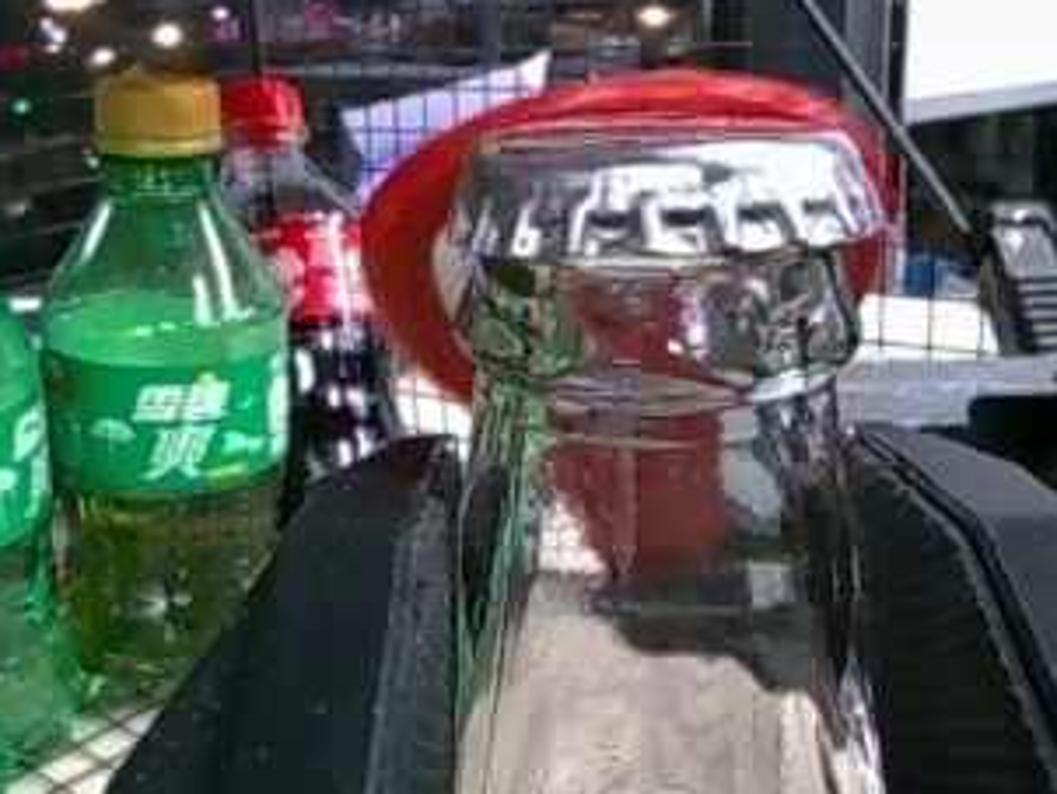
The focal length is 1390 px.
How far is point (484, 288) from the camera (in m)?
0.09
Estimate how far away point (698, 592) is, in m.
0.09
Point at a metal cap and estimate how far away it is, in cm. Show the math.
Location: (617, 194)
Edge pixels: (456, 195), (876, 195)
Span in the image = 876 - 456 = 420 px
True span ≈ 2.7 cm
Distance = focal length * true span / span in the image = 1390 * 2.7 / 420 = 8.9 cm
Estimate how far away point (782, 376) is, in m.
0.09
